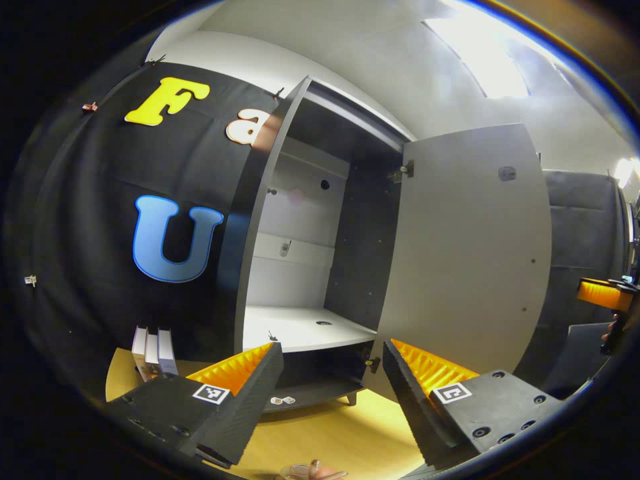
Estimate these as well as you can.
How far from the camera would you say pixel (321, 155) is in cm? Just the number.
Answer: 69.7
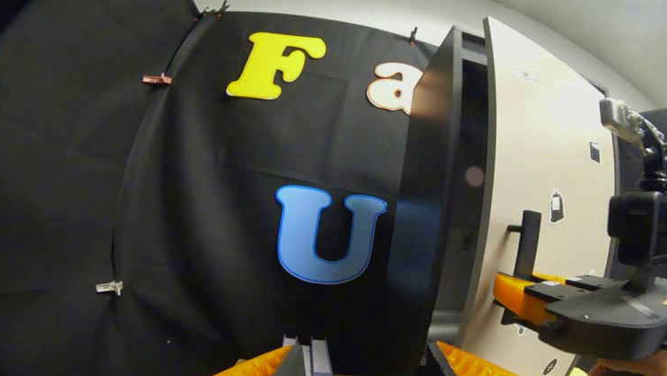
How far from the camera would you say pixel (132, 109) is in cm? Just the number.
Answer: 71.5
